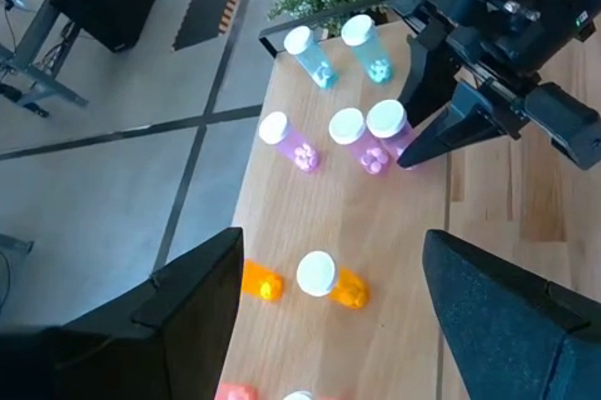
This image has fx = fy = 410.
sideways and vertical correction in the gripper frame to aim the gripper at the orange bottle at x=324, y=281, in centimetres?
You'd move 0.2 centimetres right and 8.4 centimetres down.
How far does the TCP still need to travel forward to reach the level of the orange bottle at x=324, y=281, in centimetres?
10.8 centimetres more.
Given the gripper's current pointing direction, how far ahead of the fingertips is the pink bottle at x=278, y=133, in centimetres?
Around 21.9 centimetres forward.
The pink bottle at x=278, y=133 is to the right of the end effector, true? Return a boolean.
false
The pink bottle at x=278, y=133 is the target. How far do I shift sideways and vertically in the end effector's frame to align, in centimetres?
Move the gripper 3.1 centimetres left and 2.1 centimetres down.
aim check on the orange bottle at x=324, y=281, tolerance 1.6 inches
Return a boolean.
false
